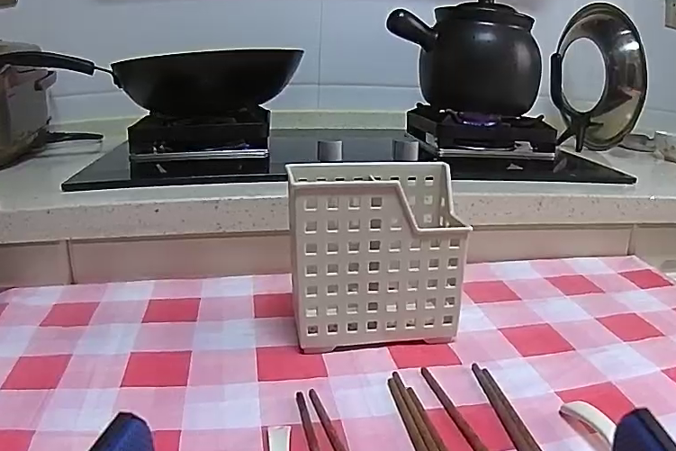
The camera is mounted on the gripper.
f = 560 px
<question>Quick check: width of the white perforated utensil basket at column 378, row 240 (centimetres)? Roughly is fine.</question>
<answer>14 cm</answer>
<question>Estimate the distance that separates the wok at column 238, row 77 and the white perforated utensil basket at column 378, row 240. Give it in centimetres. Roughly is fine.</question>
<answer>43 cm</answer>
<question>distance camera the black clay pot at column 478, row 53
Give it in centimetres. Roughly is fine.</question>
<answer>82 cm</answer>
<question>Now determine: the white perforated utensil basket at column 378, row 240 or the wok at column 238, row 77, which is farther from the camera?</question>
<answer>the wok</answer>
